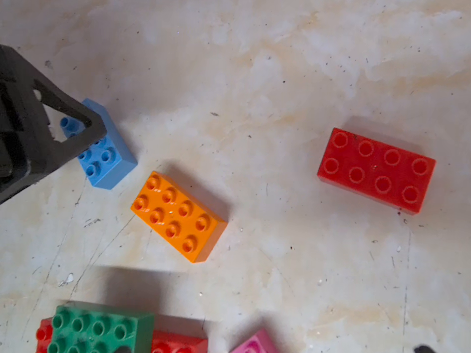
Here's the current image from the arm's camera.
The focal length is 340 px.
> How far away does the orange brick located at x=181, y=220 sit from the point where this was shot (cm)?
24.0
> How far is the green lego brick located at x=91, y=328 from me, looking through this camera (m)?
0.221
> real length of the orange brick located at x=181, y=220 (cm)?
6.9
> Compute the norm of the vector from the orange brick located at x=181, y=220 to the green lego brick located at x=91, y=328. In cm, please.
8.7
